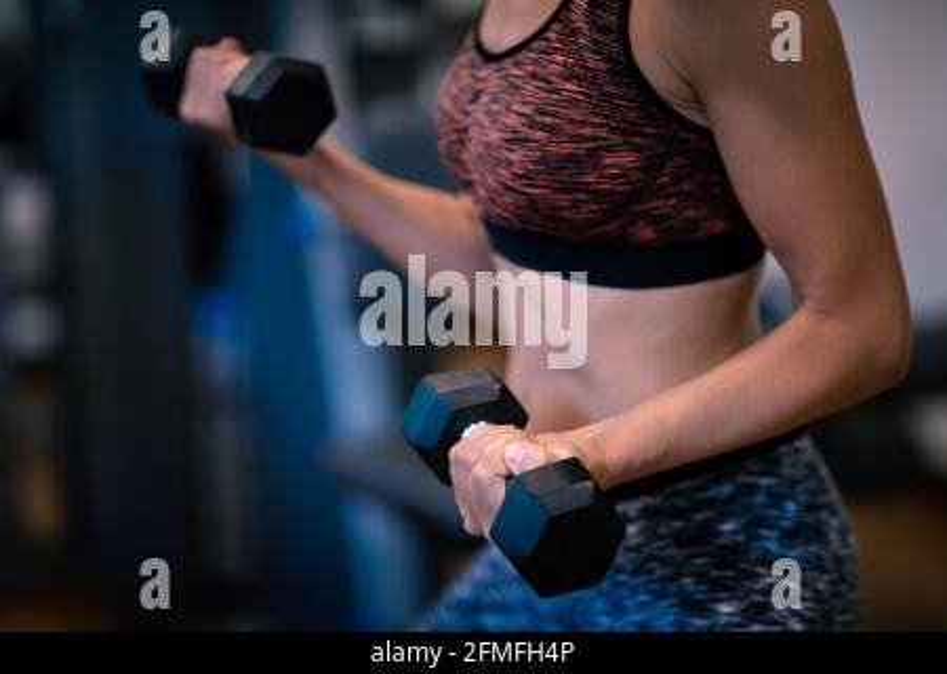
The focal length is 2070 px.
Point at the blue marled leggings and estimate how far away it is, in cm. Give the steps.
Position in the image: (695, 559)
Edge pixels: (421, 626), (847, 525)
Span in pixels = √((847 - 421)² + (626 - 525)²) = 438 px
Actual span ≈ 36.0 cm
Depth = focal length × actual span / span in pixels = 2070 × 36.0 / 438 = 170.1 cm
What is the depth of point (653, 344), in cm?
170.0
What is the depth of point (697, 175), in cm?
161.3
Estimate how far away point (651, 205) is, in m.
1.63
